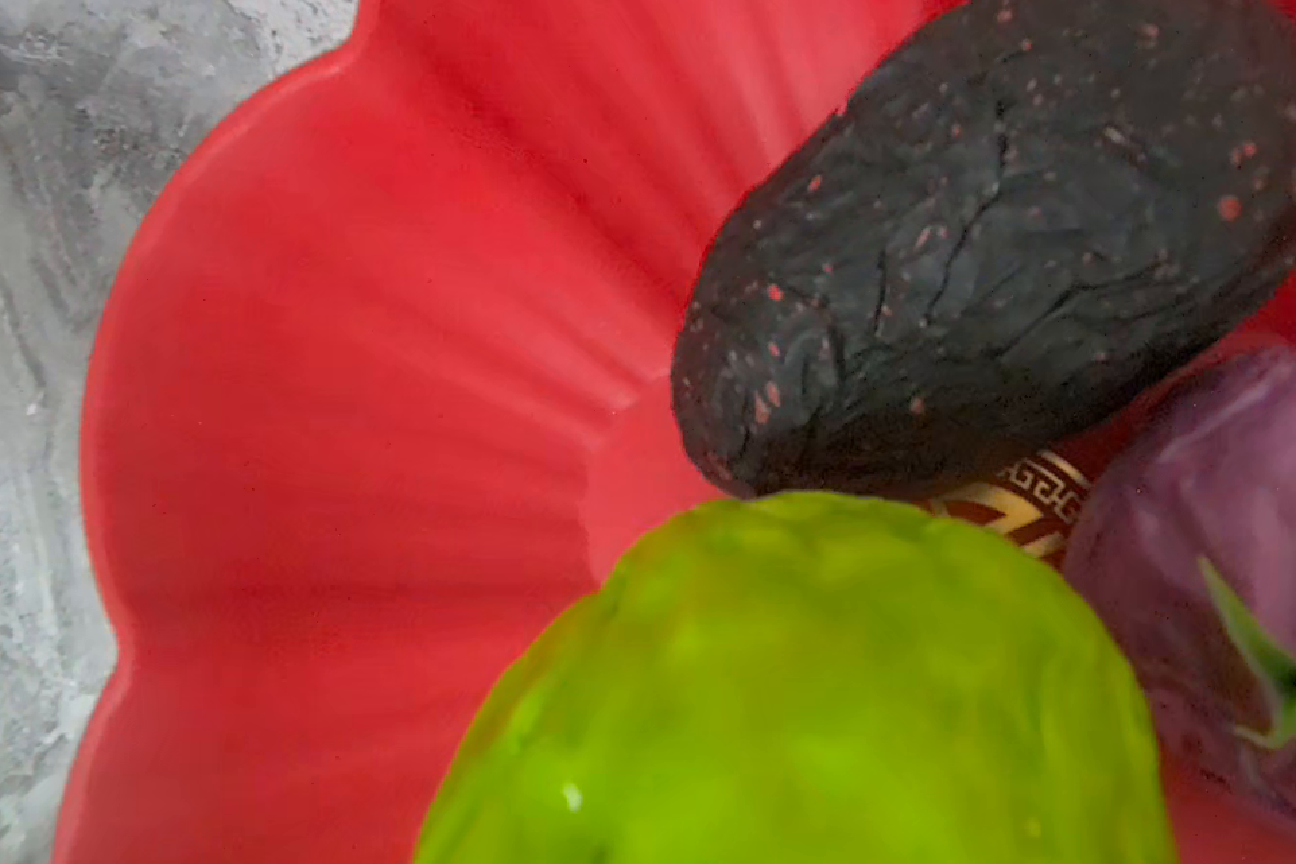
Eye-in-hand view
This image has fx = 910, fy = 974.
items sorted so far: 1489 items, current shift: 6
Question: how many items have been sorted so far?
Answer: 1489 items

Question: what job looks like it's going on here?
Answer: probably picking or placing produce in a bowl

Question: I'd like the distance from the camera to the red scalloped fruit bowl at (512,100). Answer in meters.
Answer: 0.140 meters

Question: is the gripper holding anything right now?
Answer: no, no gripper or grasp is visible

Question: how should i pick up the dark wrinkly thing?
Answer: gently, around its middle

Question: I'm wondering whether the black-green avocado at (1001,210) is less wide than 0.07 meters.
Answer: Yep

